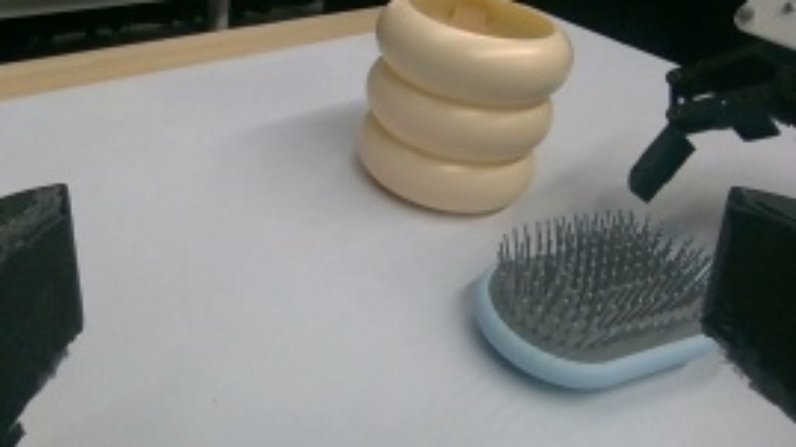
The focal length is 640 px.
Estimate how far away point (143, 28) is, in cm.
216.0
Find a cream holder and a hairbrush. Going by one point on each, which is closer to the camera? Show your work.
Cream holder: pixel (471, 69), depth ≈ 30.0 cm
Hairbrush: pixel (590, 294), depth ≈ 26.3 cm
Comparison: 26.3 < 30.0
Closer to the camera: hairbrush
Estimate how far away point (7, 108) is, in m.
0.373
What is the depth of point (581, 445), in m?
0.234
